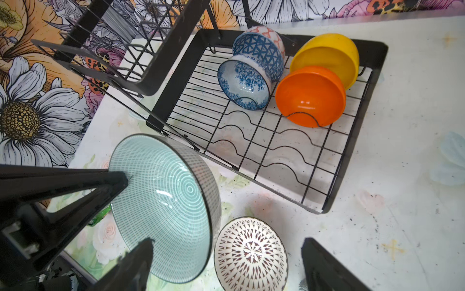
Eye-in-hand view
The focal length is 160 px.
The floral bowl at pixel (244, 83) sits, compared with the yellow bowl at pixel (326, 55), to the left in the photo.
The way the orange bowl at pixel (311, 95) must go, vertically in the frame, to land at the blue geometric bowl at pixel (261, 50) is up.
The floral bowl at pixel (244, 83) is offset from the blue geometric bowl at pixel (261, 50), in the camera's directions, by 2.3 cm to the left, 2.2 cm down and 8.2 cm forward.
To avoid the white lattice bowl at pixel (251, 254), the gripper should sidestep left.
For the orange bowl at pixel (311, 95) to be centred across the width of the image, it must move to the left.
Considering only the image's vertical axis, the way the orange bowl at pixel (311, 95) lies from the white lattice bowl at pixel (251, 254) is up.
